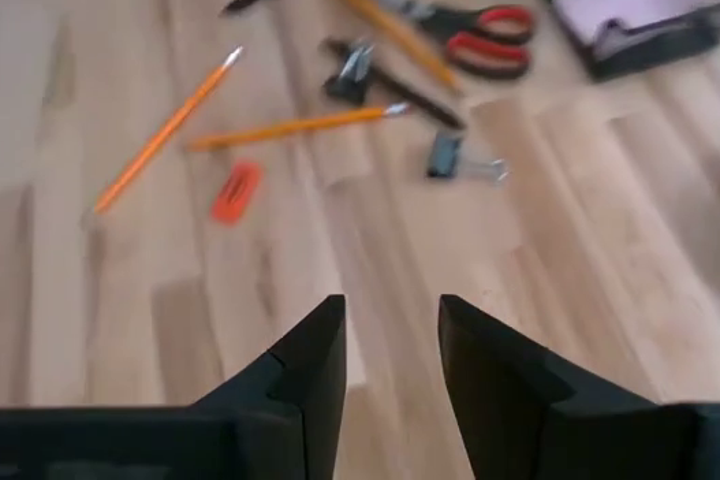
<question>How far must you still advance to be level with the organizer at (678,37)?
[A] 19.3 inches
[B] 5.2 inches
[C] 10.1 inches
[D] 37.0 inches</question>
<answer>[C]</answer>
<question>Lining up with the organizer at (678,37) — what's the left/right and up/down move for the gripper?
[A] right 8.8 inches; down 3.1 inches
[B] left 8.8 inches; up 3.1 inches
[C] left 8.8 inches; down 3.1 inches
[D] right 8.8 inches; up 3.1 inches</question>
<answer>[D]</answer>
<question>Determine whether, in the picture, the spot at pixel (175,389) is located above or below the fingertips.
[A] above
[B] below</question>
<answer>[B]</answer>
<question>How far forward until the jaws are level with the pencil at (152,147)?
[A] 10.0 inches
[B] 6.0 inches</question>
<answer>[A]</answer>
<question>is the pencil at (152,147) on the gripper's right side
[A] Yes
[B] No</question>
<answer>[B]</answer>
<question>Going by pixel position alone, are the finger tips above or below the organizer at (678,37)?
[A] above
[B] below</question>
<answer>[B]</answer>
